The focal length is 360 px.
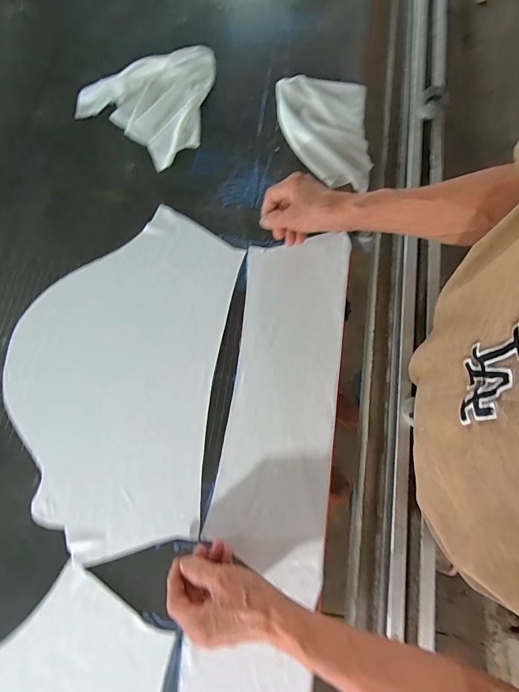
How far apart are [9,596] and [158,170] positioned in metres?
0.612

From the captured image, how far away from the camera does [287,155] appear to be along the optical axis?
1.920ft

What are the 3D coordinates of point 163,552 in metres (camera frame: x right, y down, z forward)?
(-0.119, 0.250, 0.430)

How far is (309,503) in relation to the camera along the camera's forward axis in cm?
45.9

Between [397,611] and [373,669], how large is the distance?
0.443ft

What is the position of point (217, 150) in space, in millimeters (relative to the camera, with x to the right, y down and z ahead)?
(-72, -319, 576)

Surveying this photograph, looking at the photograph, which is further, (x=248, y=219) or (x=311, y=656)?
(x=248, y=219)

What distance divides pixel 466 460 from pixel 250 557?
283 millimetres

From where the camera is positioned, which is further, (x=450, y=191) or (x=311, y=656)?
(x=450, y=191)

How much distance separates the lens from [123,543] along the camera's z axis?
428 mm

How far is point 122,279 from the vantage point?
1.678 ft

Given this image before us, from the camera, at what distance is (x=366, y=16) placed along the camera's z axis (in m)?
0.766

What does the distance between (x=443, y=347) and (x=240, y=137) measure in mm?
466

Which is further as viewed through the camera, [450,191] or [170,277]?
[170,277]

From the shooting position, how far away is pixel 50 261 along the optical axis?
0.510 metres

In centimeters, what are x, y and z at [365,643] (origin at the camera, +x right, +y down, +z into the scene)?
(9.0, 25.9, 32.1)

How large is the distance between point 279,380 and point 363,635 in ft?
0.896

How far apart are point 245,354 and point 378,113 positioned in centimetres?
92.6

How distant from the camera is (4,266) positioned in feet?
1.627

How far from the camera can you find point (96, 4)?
0.693 meters

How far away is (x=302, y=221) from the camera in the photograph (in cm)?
46.0
